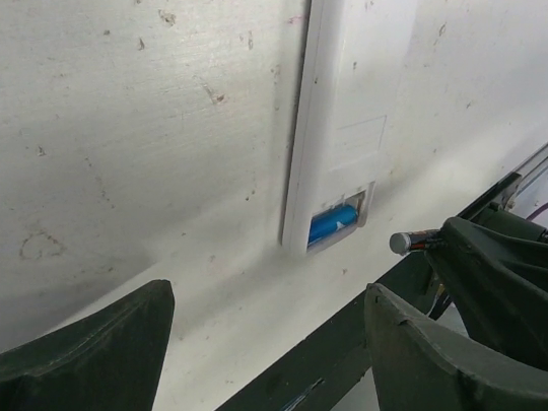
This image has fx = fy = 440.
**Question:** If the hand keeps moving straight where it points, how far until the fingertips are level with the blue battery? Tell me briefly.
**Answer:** Still 6.5 cm.

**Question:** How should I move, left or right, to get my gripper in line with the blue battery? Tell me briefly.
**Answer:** Easy: right.

